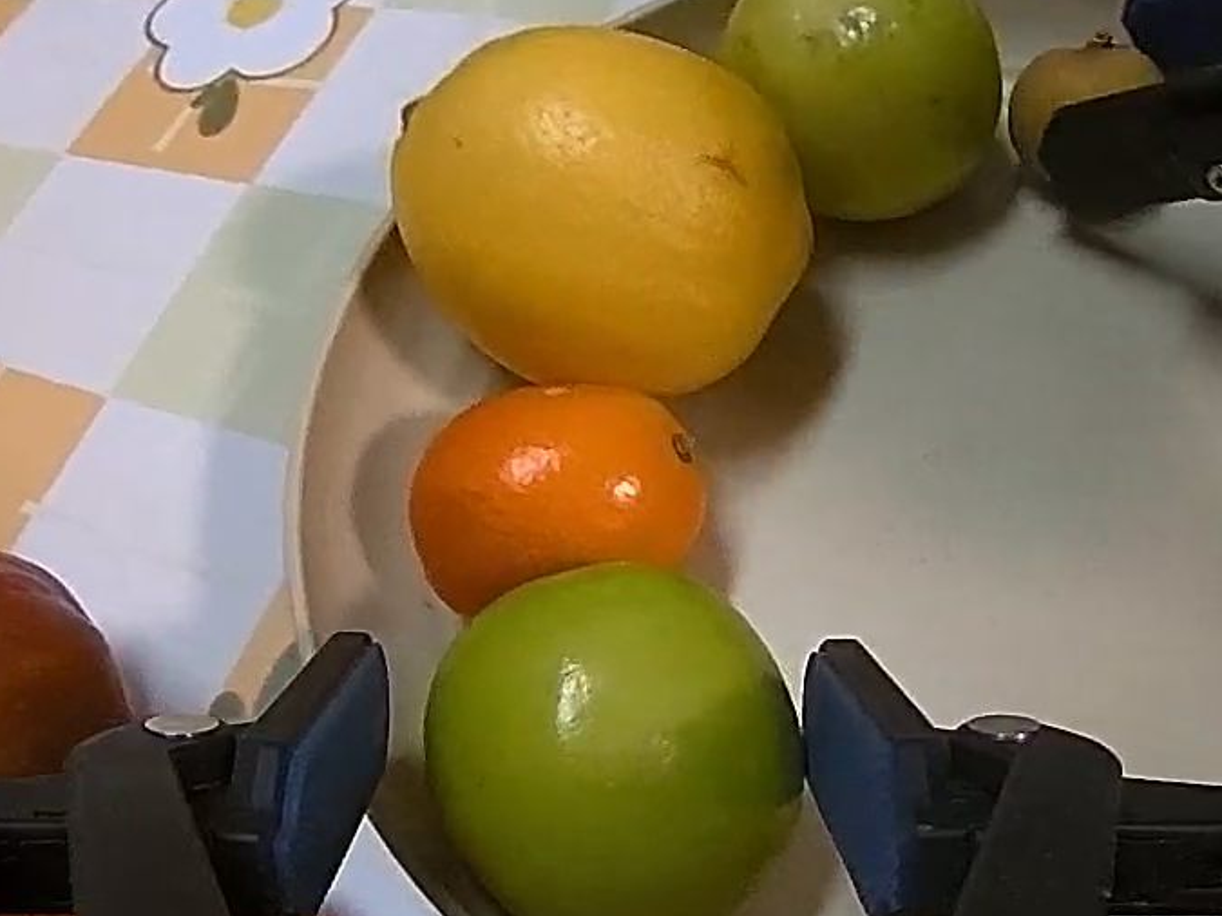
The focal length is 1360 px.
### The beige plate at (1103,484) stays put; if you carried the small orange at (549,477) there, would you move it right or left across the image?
right

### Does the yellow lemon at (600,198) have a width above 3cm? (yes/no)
yes

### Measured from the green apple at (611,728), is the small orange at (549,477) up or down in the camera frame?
up

